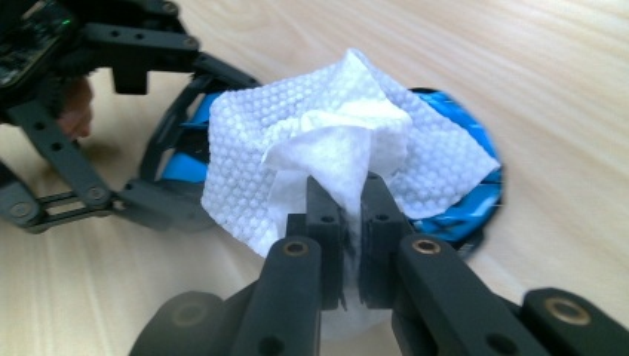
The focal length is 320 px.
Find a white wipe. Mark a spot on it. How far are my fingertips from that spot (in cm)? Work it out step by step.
Where the fingertips would meet: at (339, 196), depth ≈ 11.2 cm
White wipe: at (333, 123), depth ≈ 9.4 cm
Forward = object depth - fingertip depth = 9.4 - 11.2 = -1.8 cm
Right of the fingertips ≈ -0.3 cm
Down from the fingertips ≈ -2.2 cm
Total distance = √(forward² + right² + down²) = √((-1.8)² + (-0.3)² + (-2.2)²) = 2.9 cm
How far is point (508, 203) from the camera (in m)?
0.126
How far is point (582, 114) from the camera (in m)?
0.137
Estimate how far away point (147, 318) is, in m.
0.140
